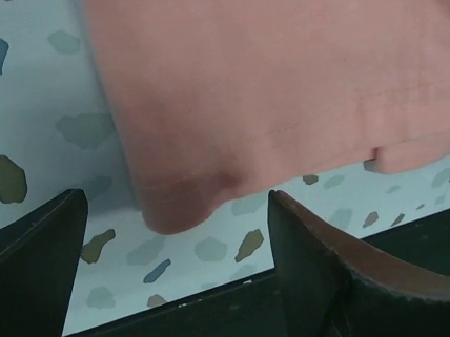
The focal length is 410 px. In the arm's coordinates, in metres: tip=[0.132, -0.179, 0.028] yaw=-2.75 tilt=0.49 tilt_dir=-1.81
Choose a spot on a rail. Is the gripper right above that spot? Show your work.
Rail: pixel (202, 325)
Where the gripper would land: (168, 181)
Gap right in the picture ≈ 0.018 m
Gap up in the picture ≈ -0.097 m
Picture right, in the arm's axes = (cos(yaw), sin(yaw)) = (cos(-2.75), sin(-2.75)) = (-0.924, -0.382)
Picture up, in the arm's axes = (-sin(yaw), cos(yaw)) = (0.382, -0.924)
Move = gap right * picture right + gap up * picture up = 0.018 * (-0.924, -0.382) + (-0.097) * (0.382, -0.924) = (-0.054, 0.083) m
Goal = tip + move = (0.132, -0.179) + (-0.054, 0.083) = (0.078, -0.096) m
Length of the move = sqrt((-0.054)^2 + 0.083^2) = 0.099 m
Lined up (within 0.02 m)? 0.099 >= 0.02, so no
